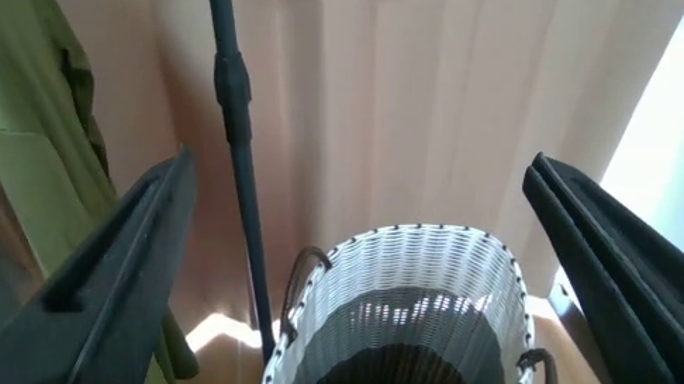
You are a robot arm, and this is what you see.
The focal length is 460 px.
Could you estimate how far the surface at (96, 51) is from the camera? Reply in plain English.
It's about 58.7 cm away.

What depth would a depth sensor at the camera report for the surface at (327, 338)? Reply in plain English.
It's roughly 75.7 cm from the lens.

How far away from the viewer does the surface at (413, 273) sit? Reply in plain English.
About 78.5 cm from the camera.

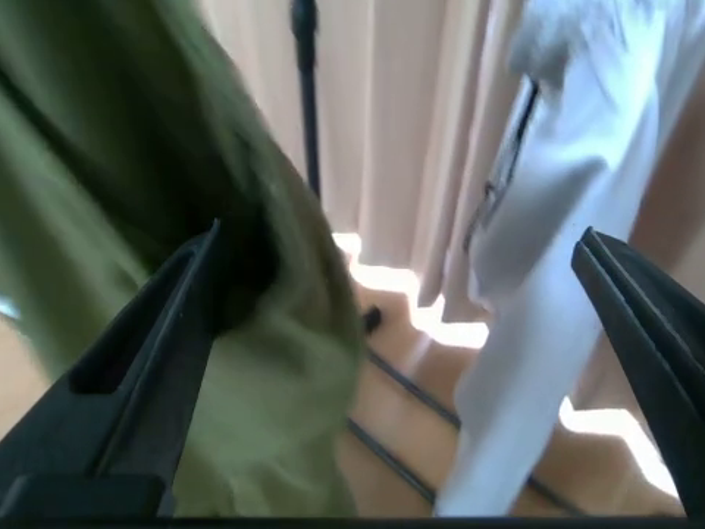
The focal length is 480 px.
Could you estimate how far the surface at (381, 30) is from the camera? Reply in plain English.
It's about 71.4 cm away.

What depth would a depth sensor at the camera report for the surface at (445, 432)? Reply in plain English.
It's roughly 96.9 cm from the lens.

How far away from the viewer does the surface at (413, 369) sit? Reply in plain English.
About 107.3 cm from the camera.

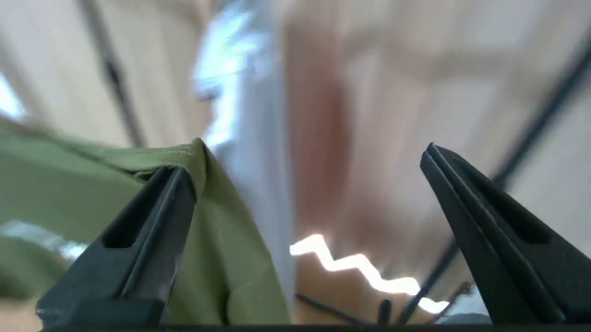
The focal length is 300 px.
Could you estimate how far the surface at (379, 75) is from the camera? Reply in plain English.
It's about 57.9 cm away.

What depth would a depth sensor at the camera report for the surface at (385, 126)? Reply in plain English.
It's roughly 65.9 cm from the lens.

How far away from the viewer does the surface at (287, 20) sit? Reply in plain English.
About 56.1 cm from the camera.

